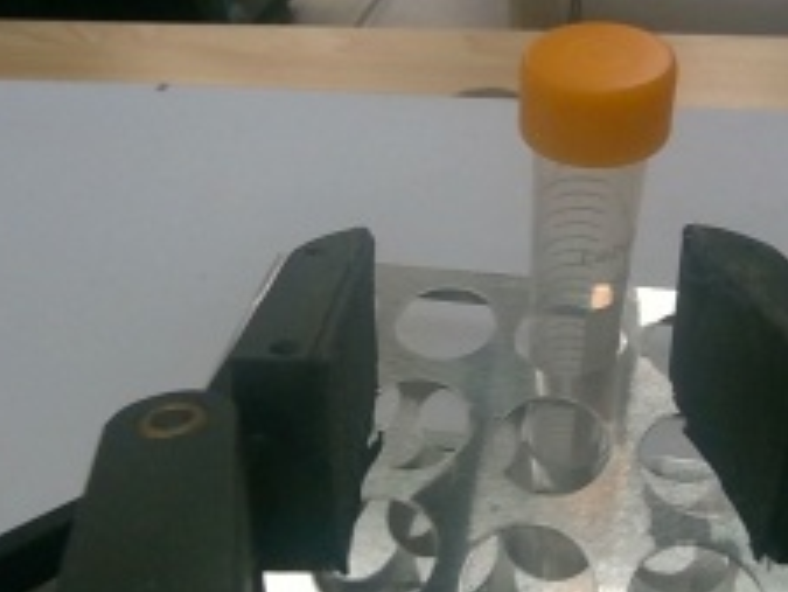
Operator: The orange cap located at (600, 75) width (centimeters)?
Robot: About 2.0 cm across.
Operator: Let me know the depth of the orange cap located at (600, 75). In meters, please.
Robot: About 0.098 m.
